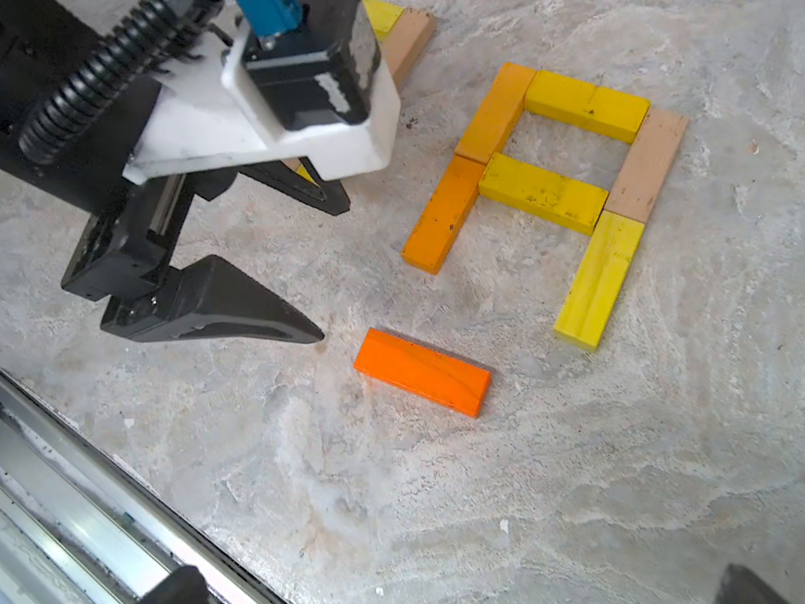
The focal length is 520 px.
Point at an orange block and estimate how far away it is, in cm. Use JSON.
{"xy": [395, 359], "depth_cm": 34.5}
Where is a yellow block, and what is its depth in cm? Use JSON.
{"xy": [519, 183], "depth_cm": 37.8}
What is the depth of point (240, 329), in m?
0.219
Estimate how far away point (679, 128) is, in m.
0.379
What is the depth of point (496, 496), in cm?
31.5
